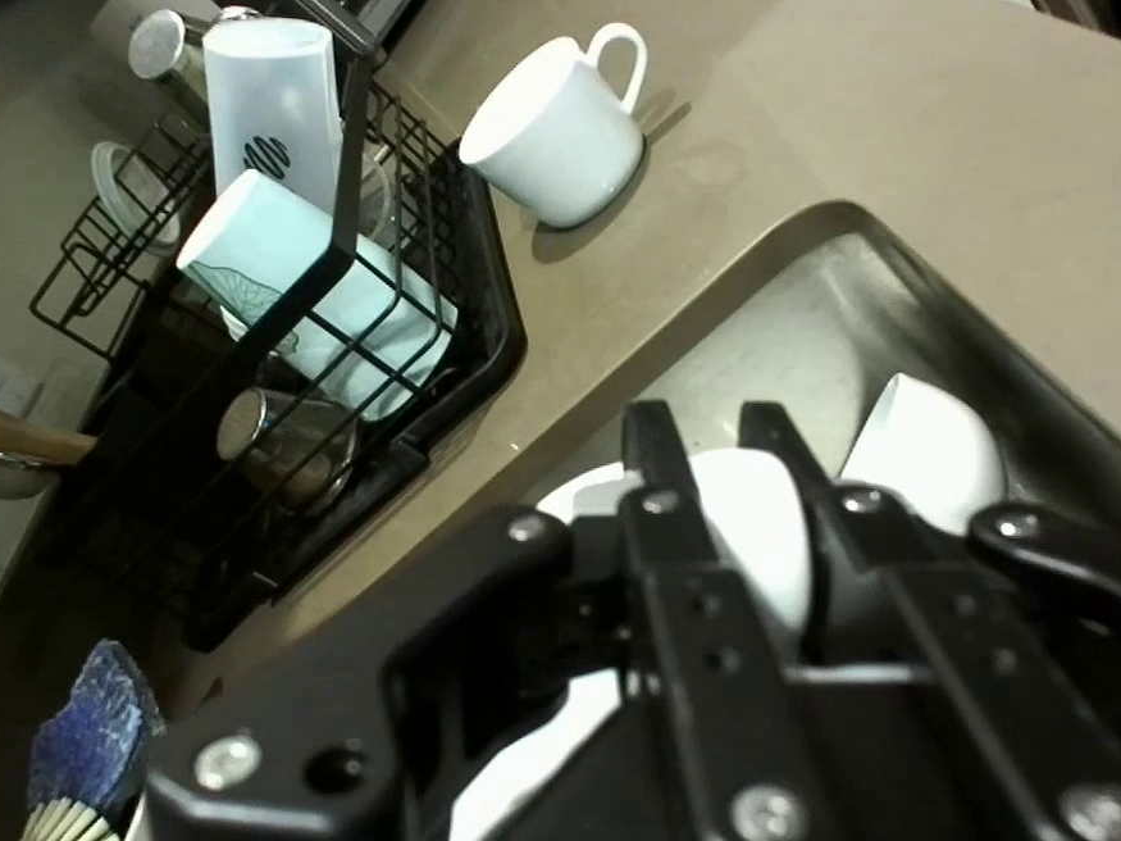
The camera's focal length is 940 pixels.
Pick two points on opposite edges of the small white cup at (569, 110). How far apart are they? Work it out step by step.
True size ≈ 9.2 cm
Edges: (513, 69), (639, 162)
Apparent size = sqrt((639 - 513)^2 + (162 - 69)^2) = 157 px
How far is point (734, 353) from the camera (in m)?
0.427
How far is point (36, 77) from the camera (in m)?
0.999
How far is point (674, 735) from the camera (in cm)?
7.8
